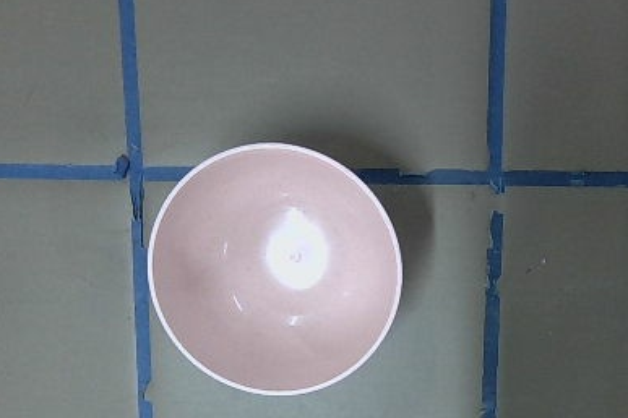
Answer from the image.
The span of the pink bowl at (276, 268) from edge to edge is 14.9 cm.
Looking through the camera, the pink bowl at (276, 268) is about 50.0 cm away.
